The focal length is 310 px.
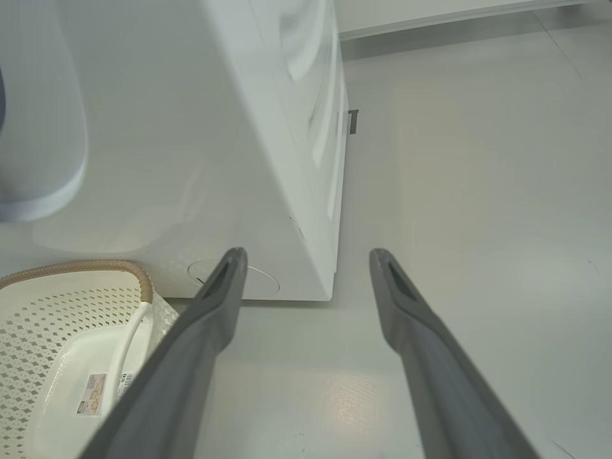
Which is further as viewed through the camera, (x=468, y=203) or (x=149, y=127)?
(x=468, y=203)

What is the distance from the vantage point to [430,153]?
22.35 inches

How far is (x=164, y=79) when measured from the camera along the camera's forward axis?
0.585 feet

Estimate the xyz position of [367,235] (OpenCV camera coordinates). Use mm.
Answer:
(92, 9, 480)

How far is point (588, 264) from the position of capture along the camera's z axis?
37.7 centimetres

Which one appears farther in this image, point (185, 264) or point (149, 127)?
point (185, 264)

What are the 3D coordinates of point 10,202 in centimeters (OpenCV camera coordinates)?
(-31.0, -2.9, 30.9)

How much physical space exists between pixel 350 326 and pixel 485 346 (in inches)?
5.98

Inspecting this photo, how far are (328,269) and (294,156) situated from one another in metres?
0.160

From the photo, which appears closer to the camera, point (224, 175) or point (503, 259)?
point (224, 175)

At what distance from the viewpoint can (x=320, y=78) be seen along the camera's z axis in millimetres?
383

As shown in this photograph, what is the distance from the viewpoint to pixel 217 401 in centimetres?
36.1

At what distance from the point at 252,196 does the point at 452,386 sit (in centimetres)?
20.6

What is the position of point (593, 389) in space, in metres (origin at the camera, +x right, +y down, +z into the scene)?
(0.283, 0.157, 0.292)

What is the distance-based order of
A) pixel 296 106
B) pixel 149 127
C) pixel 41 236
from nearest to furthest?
pixel 149 127, pixel 296 106, pixel 41 236

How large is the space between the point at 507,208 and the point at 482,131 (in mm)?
189

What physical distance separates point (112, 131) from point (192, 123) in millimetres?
59

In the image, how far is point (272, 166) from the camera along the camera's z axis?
22.2 cm

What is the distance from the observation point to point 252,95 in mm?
189

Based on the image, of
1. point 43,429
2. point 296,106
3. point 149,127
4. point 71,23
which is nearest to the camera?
point 71,23

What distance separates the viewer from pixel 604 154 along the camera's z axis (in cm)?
48.1

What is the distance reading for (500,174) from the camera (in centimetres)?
50.1

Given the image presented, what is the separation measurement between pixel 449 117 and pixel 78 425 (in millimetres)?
784
